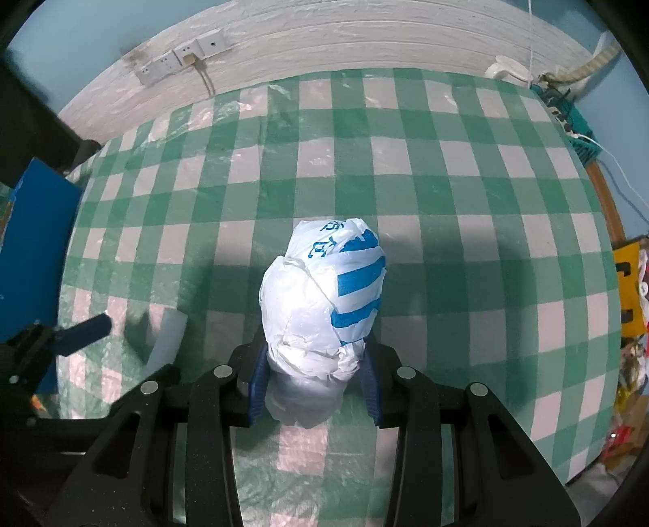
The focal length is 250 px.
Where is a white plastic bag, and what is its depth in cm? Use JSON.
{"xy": [319, 293], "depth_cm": 8.2}
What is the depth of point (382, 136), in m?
0.182
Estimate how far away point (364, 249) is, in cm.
8.8
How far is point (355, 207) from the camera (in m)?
0.173
